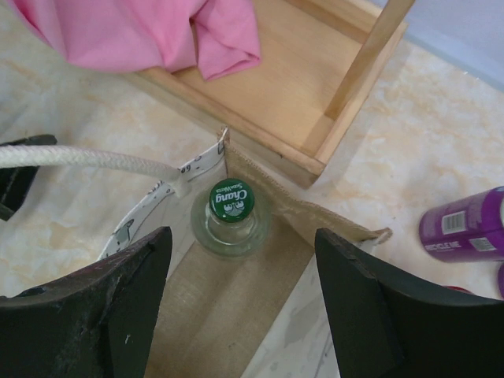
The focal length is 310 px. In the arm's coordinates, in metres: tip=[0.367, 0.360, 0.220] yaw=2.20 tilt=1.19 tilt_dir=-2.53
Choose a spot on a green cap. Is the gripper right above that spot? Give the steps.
Green cap: at (231, 211)
Where the gripper would land: (238, 251)
Offset right in the image ~ -0.006 m
Offset up in the image ~ 0.017 m
Image right, in the arm's axes = (cos(yaw), sin(yaw)) = (cos(2.20), sin(2.20)) = (-0.589, 0.808)
Image up, in the arm's axes = (-sin(yaw), cos(yaw)) = (-0.808, -0.589)
Move = offset right * image right + offset up * image up = -0.006 * (-0.589, 0.808) + 0.017 * (-0.808, -0.589) = (-0.010, -0.015) m
New position = tip + move = (0.367, 0.360) + (-0.010, -0.015) = (0.357, 0.345) m
Distance to move = sqrt((-0.010)**2 + (-0.015)**2) = 0.018 m
Lined up (within 0.02 m)? 0.018 < 0.02, so yes
